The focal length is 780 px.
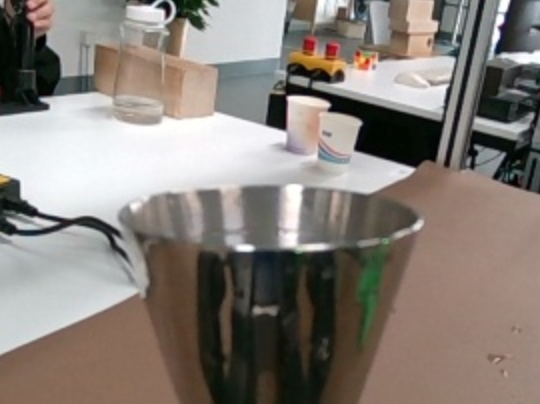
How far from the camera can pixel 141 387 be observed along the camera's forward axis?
57.0cm

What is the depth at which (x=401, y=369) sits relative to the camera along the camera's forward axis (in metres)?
0.64

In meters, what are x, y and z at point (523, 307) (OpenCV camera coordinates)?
(0.269, 0.111, 0.802)

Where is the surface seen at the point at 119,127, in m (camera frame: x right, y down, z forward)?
(-0.250, -0.125, 1.324)

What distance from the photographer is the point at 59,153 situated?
113.4cm

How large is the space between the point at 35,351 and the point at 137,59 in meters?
0.84

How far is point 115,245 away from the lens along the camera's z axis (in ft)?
2.73

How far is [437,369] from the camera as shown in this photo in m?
0.65

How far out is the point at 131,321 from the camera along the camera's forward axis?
0.67 m

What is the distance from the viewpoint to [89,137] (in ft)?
4.07

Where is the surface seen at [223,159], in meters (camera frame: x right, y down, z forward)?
(-0.071, -0.066, 1.221)

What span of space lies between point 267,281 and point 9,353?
1.789ft

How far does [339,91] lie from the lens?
202.3cm

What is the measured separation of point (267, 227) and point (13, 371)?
493 mm

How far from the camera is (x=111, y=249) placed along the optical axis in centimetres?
82.9
